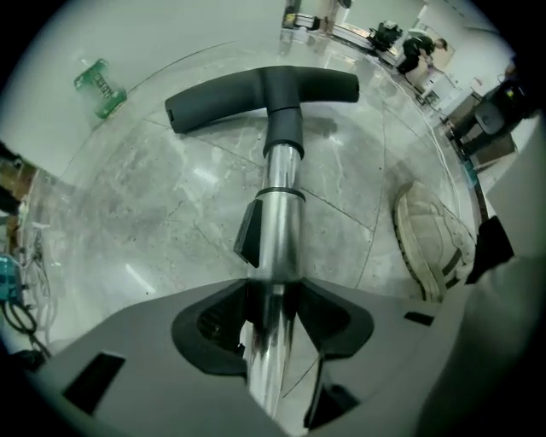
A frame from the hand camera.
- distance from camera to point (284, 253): 8.0 cm
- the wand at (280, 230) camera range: 8.0 cm
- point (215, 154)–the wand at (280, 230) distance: 11.7 cm
